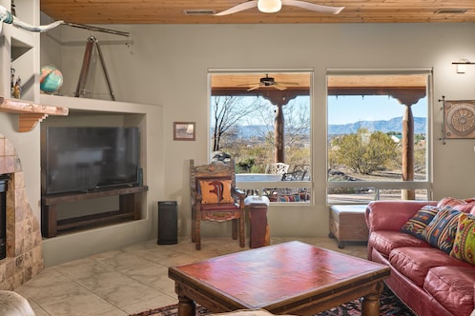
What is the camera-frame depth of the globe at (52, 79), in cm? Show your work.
Edges: (51, 66), (51, 93)
Real size across the view ≈ 29.6 cm
Size in pixels = 93 − 66 = 27 px
Focal length ≈ 390 px
Distance from the camera = focal length × real size ÷ size in pixels = 390 × 29.6 ÷ 27 = 427.6 cm
